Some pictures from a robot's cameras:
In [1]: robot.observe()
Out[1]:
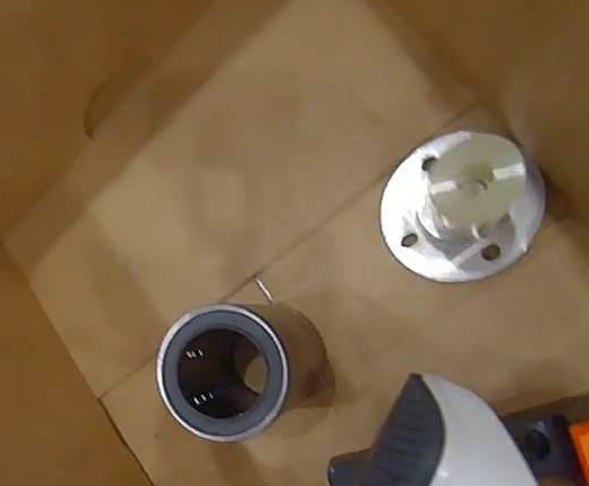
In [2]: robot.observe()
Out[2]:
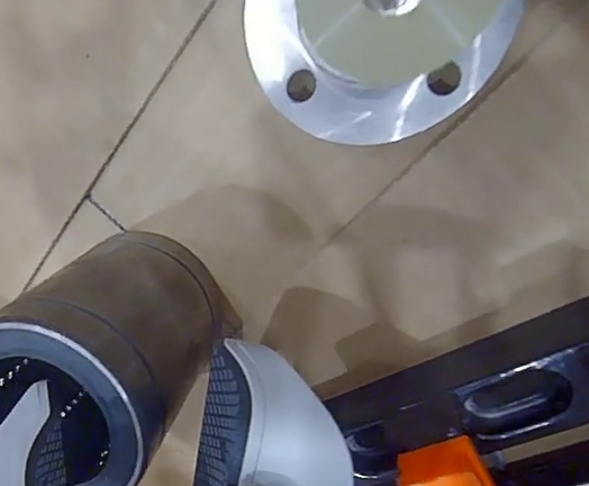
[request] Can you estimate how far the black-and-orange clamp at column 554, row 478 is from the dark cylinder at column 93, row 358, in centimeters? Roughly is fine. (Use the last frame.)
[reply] 12 cm
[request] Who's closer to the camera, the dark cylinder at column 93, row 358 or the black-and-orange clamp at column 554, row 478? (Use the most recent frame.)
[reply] the dark cylinder
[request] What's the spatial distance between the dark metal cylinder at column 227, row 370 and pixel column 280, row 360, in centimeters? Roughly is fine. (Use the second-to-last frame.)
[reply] 6 cm
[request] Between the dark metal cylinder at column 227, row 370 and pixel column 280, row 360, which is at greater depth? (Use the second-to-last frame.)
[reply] the dark metal cylinder at column 227, row 370
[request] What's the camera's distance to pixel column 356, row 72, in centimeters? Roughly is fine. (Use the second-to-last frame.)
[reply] 27 cm
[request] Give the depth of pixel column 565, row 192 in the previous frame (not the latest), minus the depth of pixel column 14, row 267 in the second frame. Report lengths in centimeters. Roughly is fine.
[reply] 7 cm
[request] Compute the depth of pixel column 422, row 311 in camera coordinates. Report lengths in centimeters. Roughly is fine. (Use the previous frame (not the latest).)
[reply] 25 cm
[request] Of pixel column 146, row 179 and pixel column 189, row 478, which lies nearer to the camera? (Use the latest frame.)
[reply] pixel column 146, row 179
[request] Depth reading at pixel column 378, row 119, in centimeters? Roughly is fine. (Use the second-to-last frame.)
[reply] 26 cm
